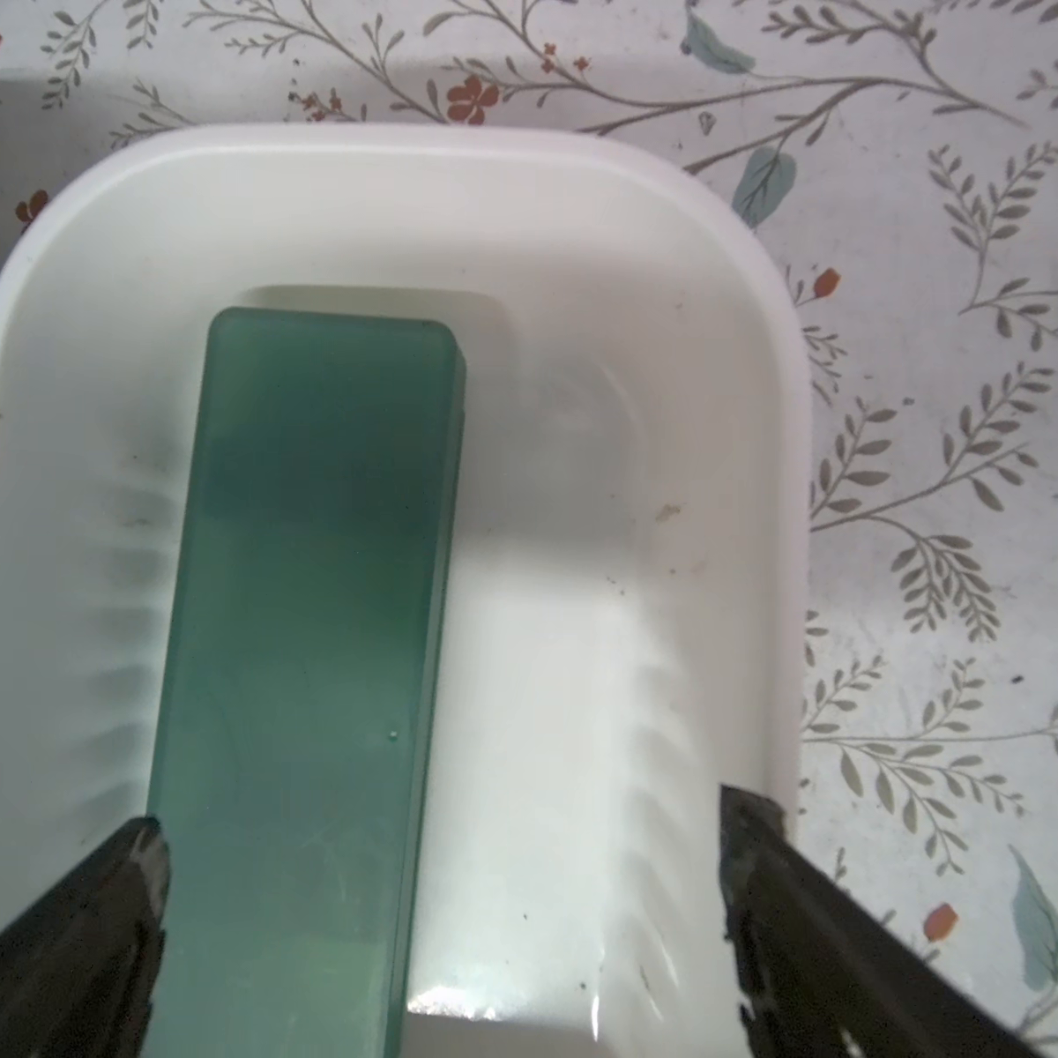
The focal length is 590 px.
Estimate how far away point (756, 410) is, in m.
0.118
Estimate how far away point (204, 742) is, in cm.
15.1
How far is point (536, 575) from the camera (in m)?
0.172
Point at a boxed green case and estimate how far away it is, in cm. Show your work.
Position in the image: (309, 597)
Opposite edges: (164, 676), (433, 704)
Size in pixels = sqrt((433 - 164)^2 + (704 - 676)^2) = 270 px
Physical size ≈ 7.0 cm
Depth = focal length * physical size / size in pixels = 590 * 7.0 / 270 = 15.3 cm
